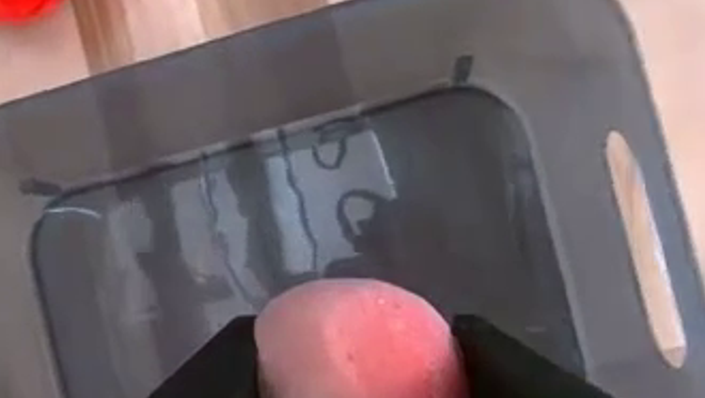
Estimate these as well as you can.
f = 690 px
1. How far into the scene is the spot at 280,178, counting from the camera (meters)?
Roughly 0.236 meters from the viewpoint.
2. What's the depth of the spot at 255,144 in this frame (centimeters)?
Maybe 23.8 centimeters.
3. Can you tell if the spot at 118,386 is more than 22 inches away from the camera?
no
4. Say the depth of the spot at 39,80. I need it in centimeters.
24.4 centimeters or so.
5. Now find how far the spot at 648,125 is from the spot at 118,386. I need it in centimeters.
Around 18.5 centimeters.
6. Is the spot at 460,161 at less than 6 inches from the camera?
no
